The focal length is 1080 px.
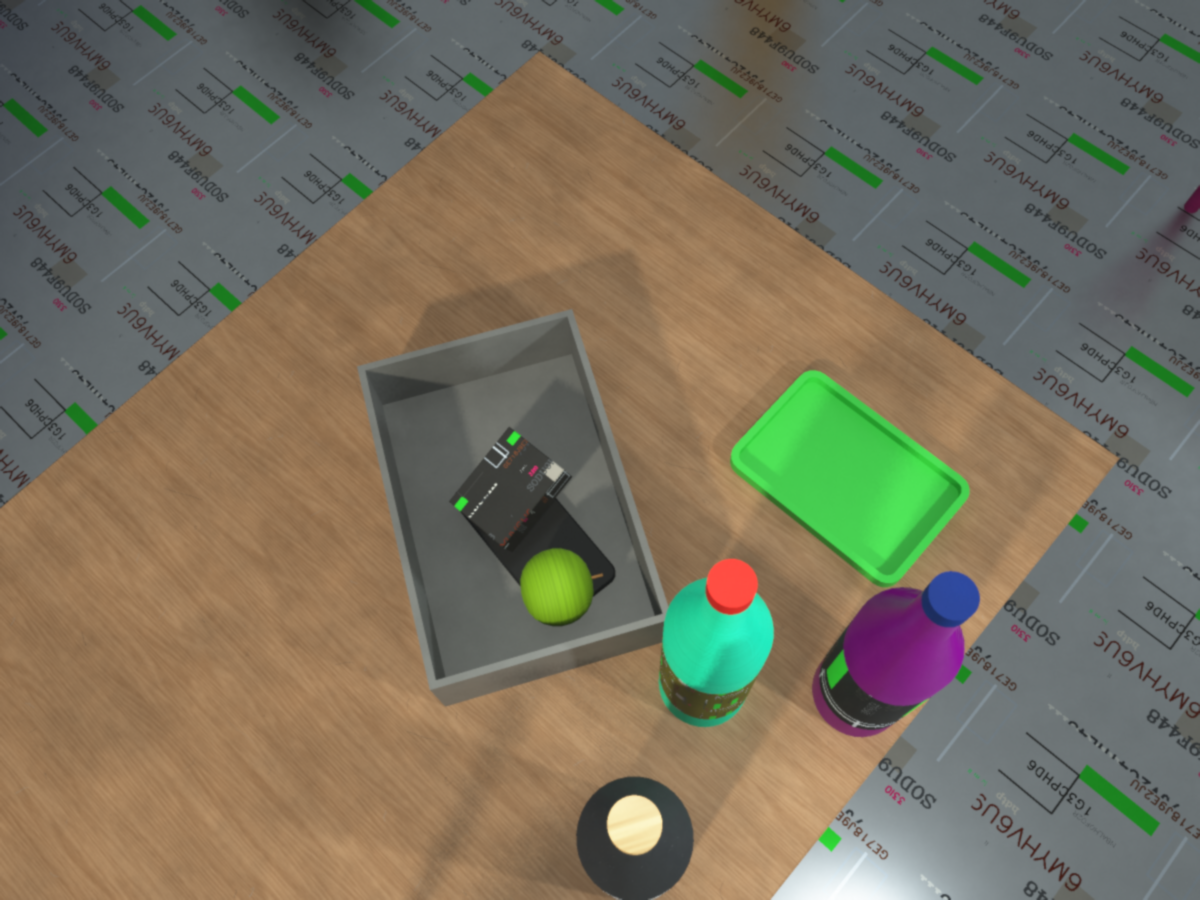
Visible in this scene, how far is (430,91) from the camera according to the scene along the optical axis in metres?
2.322

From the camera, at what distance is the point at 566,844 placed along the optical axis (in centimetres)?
86.9

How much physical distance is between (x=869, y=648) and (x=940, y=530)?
0.863ft

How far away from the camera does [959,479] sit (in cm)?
96.7

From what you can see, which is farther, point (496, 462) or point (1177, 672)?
point (1177, 672)

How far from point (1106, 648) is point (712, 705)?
1270 millimetres

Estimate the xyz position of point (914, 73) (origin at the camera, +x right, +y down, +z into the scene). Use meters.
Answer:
(0.673, -0.806, 2.302)

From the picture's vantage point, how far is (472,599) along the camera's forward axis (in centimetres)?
94.9

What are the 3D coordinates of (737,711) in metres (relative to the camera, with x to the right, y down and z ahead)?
(0.115, 0.219, 0.899)

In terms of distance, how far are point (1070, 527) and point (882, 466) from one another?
1.077 m

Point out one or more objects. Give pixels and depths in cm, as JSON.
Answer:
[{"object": "tray", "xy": [849, 477], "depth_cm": 98.3}]

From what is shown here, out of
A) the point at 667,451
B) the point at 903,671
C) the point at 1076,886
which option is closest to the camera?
the point at 903,671

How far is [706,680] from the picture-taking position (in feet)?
2.397

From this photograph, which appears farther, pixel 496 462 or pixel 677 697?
pixel 496 462

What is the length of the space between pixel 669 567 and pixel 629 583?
3.9cm

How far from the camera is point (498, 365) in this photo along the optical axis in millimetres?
1021

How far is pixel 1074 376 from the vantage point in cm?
200.8

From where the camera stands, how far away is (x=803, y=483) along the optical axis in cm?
98.2
